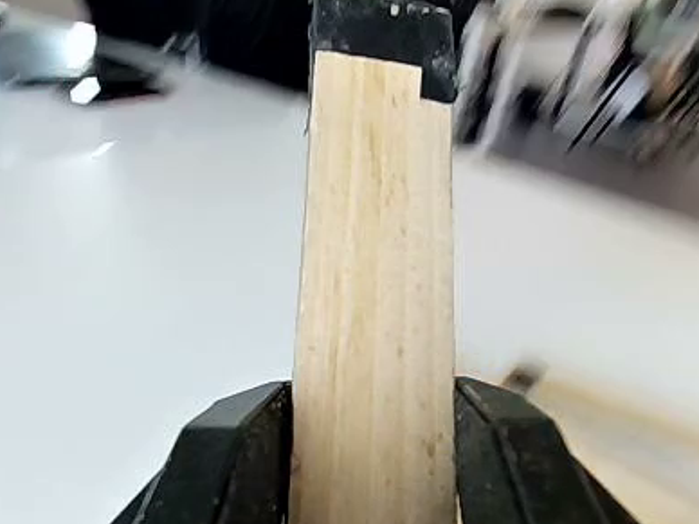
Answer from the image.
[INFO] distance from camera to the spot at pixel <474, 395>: 8 cm
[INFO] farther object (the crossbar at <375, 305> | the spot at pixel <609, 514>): the crossbar at <375, 305>
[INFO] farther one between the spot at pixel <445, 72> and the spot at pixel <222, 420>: the spot at pixel <445, 72>
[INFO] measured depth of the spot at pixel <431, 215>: 11 cm
